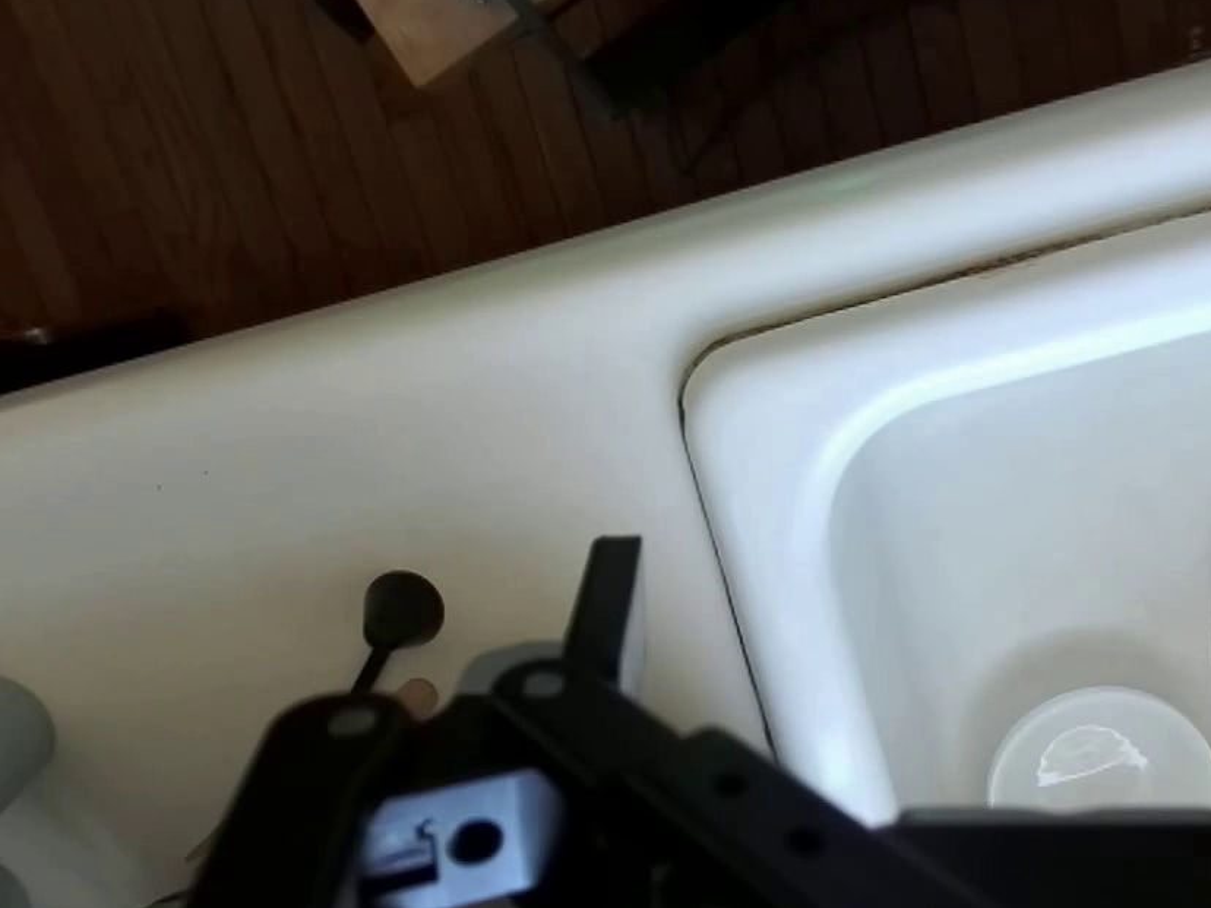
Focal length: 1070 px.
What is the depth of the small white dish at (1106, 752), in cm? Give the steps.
Real size ≈ 12.8 cm
Edges: (998, 751), (1209, 746)
Size in pixels = √((1209 − 998)² + (751 − 746)²) = 211 px
Depth = focal length × real size / size in pixels = 1070 × 12.8 / 211 = 64.9 cm
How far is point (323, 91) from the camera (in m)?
1.300
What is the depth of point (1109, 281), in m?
0.392
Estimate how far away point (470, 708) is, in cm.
11.8
